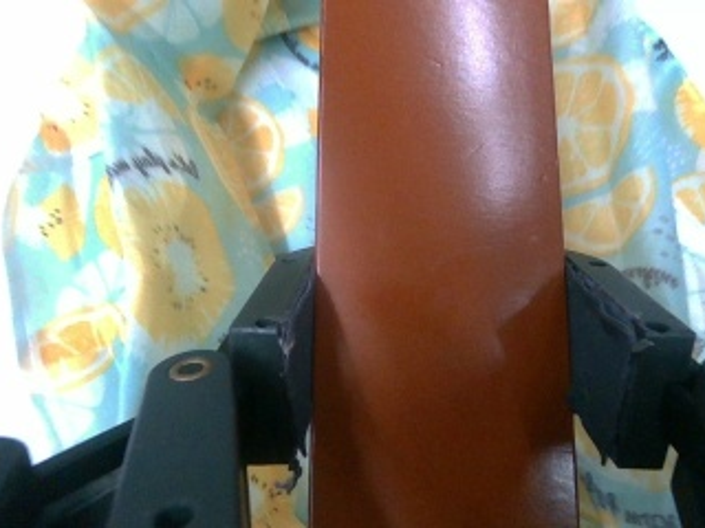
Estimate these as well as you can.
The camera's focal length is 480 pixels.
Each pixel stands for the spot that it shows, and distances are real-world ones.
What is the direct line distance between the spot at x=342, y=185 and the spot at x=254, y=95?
14.2 cm
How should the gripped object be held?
Firmly by its two opposite sides, without squeezing too hard
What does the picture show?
A dark gripper holds a glossy reddish-brown, box-like object above a colorful fabric with a fruit print.
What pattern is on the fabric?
Fruit slices, such as citrus and kiwi
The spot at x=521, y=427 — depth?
8.4 cm
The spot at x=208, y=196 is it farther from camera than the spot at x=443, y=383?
yep
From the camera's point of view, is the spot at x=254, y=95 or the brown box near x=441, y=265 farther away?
the spot at x=254, y=95
